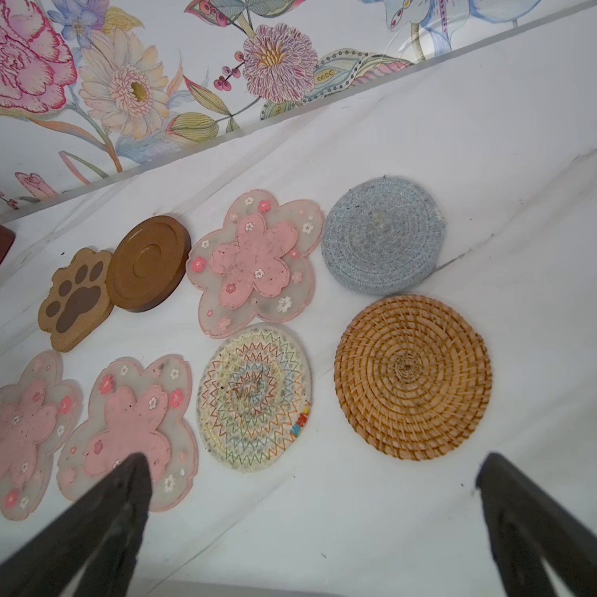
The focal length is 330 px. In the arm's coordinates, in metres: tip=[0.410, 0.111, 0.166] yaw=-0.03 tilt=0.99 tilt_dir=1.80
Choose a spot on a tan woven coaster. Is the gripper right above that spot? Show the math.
Tan woven coaster: pixel (411, 376)
Spot straight below the gripper: (390, 468)
Error right in the picture: about 0.021 m
Error up in the picture: about 0.054 m
Picture right, in the arm's axes = (cos(yaw), sin(yaw)) = (cos(-0.03), sin(-0.03)) = (1.000, -0.030)
Picture up, in the arm's axes = (-sin(yaw), cos(yaw)) = (0.030, 1.000)
Move = error right * picture right + error up * picture up = 0.021 * (1.000, -0.030) + 0.054 * (0.030, 1.000) = (0.023, 0.053) m
Goal = tip + move = (0.410, 0.111) + (0.023, 0.053) = (0.433, 0.164) m
Length of the move = sqrt(0.023^2 + 0.053^2) = 0.058 m
Lined up (within 0.02 m)? 0.058 >= 0.02, so no
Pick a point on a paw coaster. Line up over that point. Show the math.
Paw coaster: pixel (75, 297)
Spot straight below the gripper: (390, 468)
Error right in the picture: about -0.354 m
Error up in the picture: about 0.173 m
Picture right, in the arm's axes = (cos(yaw), sin(yaw)) = (cos(-0.03), sin(-0.03)) = (1.000, -0.030)
Picture up, in the arm's axes = (-sin(yaw), cos(yaw)) = (0.030, 1.000)
Move = error right * picture right + error up * picture up = -0.354 * (1.000, -0.030) + 0.173 * (0.030, 1.000) = (-0.349, 0.184) m
Goal = tip + move = (0.410, 0.111) + (-0.349, 0.184) = (0.061, 0.295) m
Length of the move = sqrt((-0.349)^2 + 0.184^2) = 0.395 m
Lined up before moving (within 0.02 m)? 0.395 >= 0.02, so no
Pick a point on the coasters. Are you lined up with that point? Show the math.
Coasters: pixel (254, 396)
Spot straight below the gripper: (390, 468)
Error right in the picture: about -0.103 m
Error up in the picture: about 0.049 m
Picture right, in the arm's axes = (cos(yaw), sin(yaw)) = (cos(-0.03), sin(-0.03)) = (1.000, -0.030)
Picture up, in the arm's axes = (-sin(yaw), cos(yaw)) = (0.030, 1.000)
Move = error right * picture right + error up * picture up = -0.103 * (1.000, -0.030) + 0.049 * (0.030, 1.000) = (-0.102, 0.052) m
Goal = tip + move = (0.410, 0.111) + (-0.102, 0.052) = (0.308, 0.163) m
Length of the move = sqrt((-0.102)^2 + 0.052^2) = 0.114 m
Lined up (within 0.02 m)? 0.114 >= 0.02, so no
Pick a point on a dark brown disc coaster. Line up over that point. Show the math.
Dark brown disc coaster: pixel (148, 264)
Spot straight below the gripper: (390, 468)
Error right in the picture: about -0.247 m
Error up in the picture: about 0.193 m
Picture right, in the arm's axes = (cos(yaw), sin(yaw)) = (cos(-0.03), sin(-0.03)) = (1.000, -0.030)
Picture up, in the arm's axes = (-sin(yaw), cos(yaw)) = (0.030, 1.000)
Move = error right * picture right + error up * picture up = -0.247 * (1.000, -0.030) + 0.193 * (0.030, 1.000) = (-0.241, 0.200) m
Goal = tip + move = (0.410, 0.111) + (-0.241, 0.200) = (0.169, 0.311) m
Length of the move = sqrt((-0.241)^2 + 0.200^2) = 0.313 m
Lined up before moving (within 0.02 m)? 0.313 >= 0.02, so no
